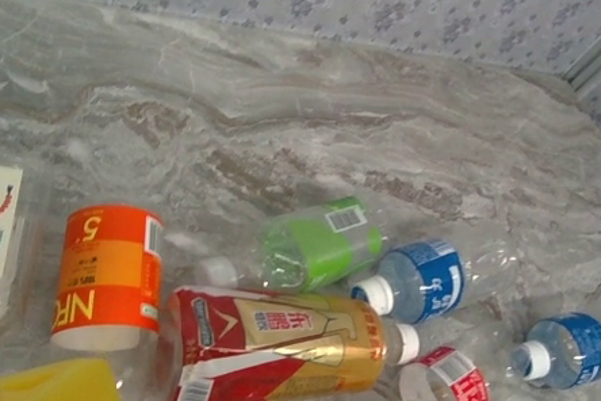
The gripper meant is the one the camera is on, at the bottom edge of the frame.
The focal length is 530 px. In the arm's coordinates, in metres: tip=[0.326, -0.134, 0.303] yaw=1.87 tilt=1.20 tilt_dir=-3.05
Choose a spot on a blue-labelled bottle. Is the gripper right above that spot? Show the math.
Blue-labelled bottle: pixel (427, 277)
Going straight down, the gripper lands: below the picture
Error right in the picture ≈ 0.158 m
Error up in the picture ≈ 0.187 m
Picture right, in the arm's axes = (cos(yaw), sin(yaw)) = (cos(1.87), sin(1.87)) = (-0.295, 0.956)
Picture up, in the arm's axes = (-sin(yaw), cos(yaw)) = (-0.956, -0.295)
Move = error right · picture right + error up · picture up = 0.158 · (-0.295, 0.956) + 0.187 · (-0.956, -0.295) = (-0.225, 0.096) m
New position = tip + move = (0.326, -0.134) + (-0.225, 0.096) = (0.101, -0.038) m
Distance to move = √((-0.225)² + 0.096²) = 0.245 m
Lined up (within 0.02 m)? 0.245 ≥ 0.02, so no
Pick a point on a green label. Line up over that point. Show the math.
Green label: pixel (336, 240)
Going straight down, the gripper lands: below the picture
Error right in the picture ≈ 0.081 m
Error up in the picture ≈ 0.199 m
Picture right, in the arm's axes = (cos(yaw), sin(yaw)) = (cos(1.87), sin(1.87)) = (-0.295, 0.956)
Picture up, in the arm's axes = (-sin(yaw), cos(yaw)) = (-0.956, -0.295)
Move = error right · picture right + error up · picture up = 0.081 · (-0.295, 0.956) + 0.199 · (-0.956, -0.295) = (-0.214, 0.019) m
New position = tip + move = (0.326, -0.134) + (-0.214, 0.019) = (0.112, -0.115) m
Distance to move = √((-0.214)² + 0.019²) = 0.215 m
Lined up before moving (within 0.02 m)? 0.215 ≥ 0.02, so no
